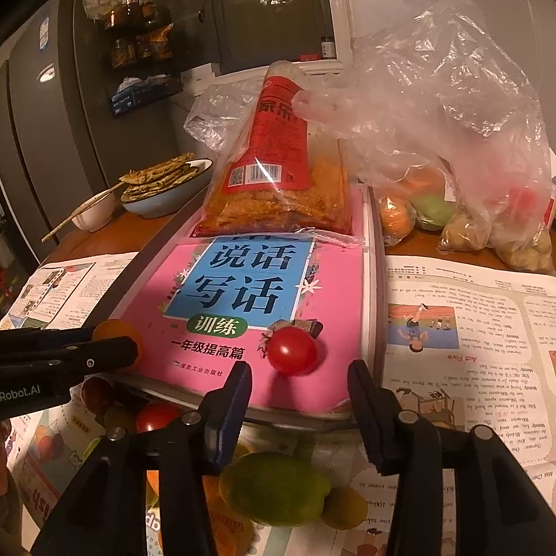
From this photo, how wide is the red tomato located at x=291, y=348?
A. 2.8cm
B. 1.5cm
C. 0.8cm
A
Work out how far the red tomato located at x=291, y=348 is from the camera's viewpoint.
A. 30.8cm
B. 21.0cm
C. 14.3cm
C
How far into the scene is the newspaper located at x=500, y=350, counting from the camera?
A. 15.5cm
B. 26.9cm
A
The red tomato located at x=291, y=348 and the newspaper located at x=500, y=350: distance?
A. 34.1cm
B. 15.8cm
B
